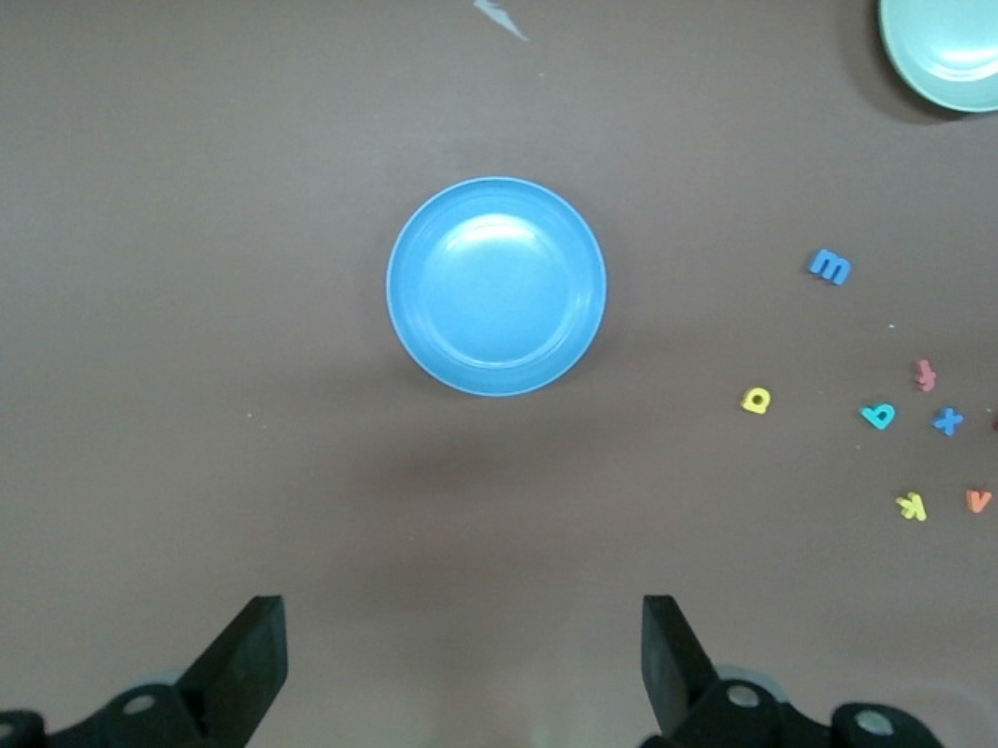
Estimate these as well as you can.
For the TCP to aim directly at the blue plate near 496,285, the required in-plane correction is 0.3cm right and 11.5cm up.
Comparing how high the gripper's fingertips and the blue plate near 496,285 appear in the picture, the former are lower.
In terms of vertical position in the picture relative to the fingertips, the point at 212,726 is further down.
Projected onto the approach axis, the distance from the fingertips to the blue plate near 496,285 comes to 41.4cm.
